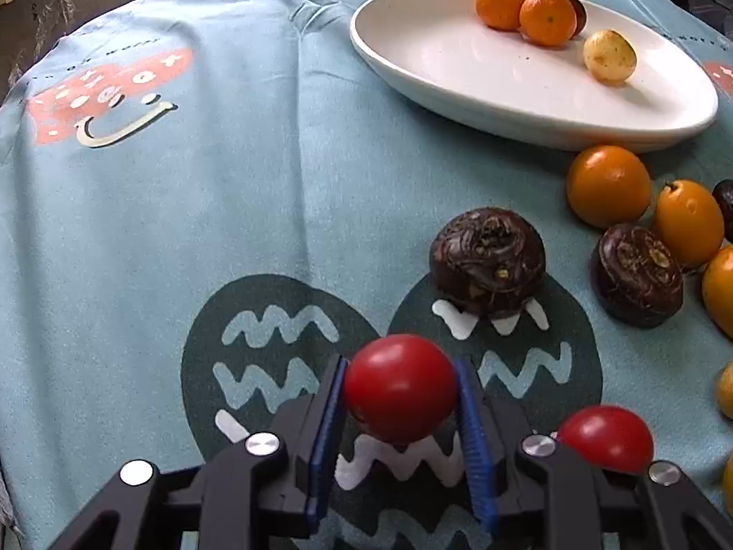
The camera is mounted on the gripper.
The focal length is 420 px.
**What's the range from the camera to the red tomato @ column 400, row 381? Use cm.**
10.0 cm.

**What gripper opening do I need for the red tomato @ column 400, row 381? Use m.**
0.028 m.

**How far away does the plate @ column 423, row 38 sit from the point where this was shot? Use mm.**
282 mm.

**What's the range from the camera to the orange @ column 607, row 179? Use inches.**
6.3 in.

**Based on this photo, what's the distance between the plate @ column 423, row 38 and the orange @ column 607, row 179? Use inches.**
7.5 in.

